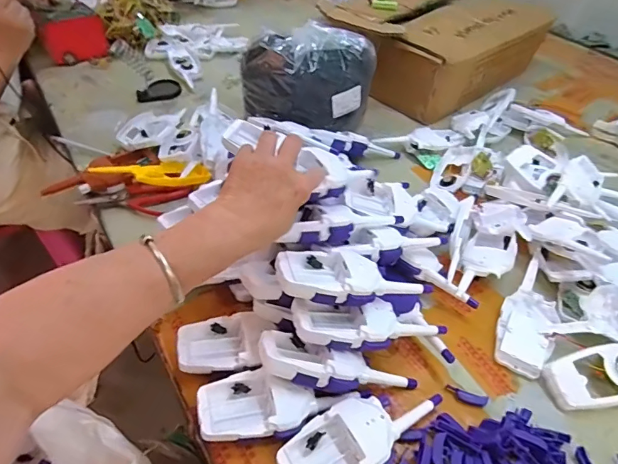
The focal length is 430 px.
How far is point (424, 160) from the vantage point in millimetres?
759

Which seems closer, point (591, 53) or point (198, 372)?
point (198, 372)

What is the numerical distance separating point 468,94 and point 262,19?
72.4 centimetres

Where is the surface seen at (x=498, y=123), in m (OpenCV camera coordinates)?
(0.365, -0.209, 0.838)

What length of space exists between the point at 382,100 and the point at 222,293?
0.551m

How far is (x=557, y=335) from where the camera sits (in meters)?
0.500

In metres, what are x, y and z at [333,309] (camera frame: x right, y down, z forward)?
(0.026, 0.082, 0.464)

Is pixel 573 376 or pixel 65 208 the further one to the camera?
pixel 65 208

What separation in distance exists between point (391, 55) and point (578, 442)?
2.230 feet

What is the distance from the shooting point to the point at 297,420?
408 millimetres

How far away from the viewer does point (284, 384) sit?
42.0cm

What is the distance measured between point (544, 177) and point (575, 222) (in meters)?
0.124

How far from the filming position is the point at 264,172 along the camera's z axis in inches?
16.22

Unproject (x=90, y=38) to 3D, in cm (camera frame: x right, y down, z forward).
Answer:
(-50.0, -44.4, 99.5)

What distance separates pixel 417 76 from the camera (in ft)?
2.674

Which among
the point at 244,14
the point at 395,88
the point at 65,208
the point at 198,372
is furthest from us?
the point at 244,14

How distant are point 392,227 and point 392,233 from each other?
1.3 cm

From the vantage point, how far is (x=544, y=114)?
81.2 cm

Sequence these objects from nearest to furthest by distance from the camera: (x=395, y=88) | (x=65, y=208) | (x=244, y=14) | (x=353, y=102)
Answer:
(x=353, y=102) → (x=395, y=88) → (x=65, y=208) → (x=244, y=14)

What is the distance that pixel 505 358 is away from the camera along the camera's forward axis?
48.7 centimetres

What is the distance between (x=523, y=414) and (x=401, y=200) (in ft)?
0.905

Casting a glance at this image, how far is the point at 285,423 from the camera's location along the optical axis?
1.323 feet

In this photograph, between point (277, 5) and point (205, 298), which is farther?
point (277, 5)
